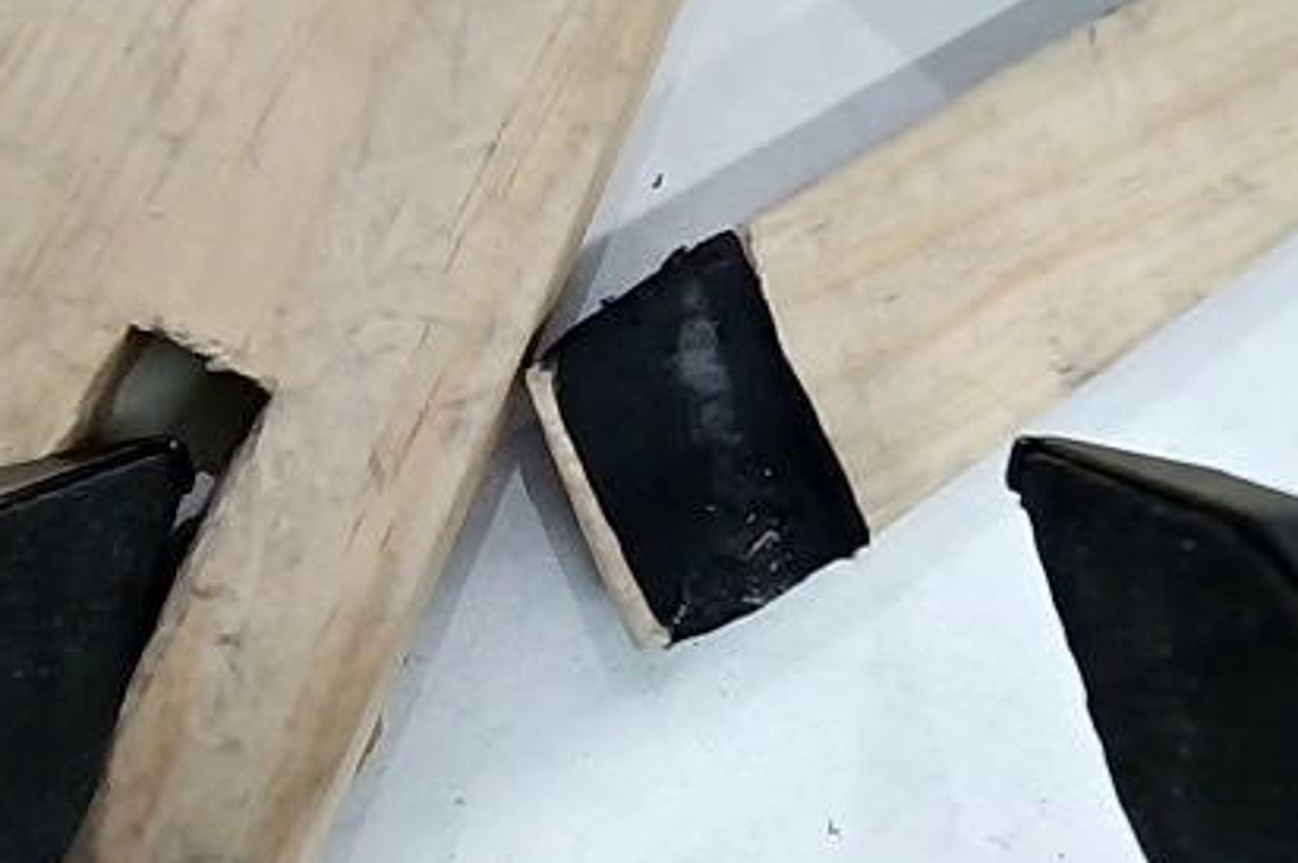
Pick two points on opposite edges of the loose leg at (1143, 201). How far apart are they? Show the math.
Real span ≈ 3.3 cm
Edges: (1052, 47), (1200, 297)
Span in the image = √((1200 − 1052)² + (297 − 47)²) = 291 px
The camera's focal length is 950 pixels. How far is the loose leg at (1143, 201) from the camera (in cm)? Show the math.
Depth = focal length × real span / span in the image = 950 × 3.3 / 291 = 10.8 cm
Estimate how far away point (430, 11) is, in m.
0.097
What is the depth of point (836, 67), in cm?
12.7
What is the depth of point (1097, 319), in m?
0.105
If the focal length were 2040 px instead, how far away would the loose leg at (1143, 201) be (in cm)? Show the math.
Depth = focal length × real span / span in the image = 2040 × 3.3 / 291 = 23.1 cm
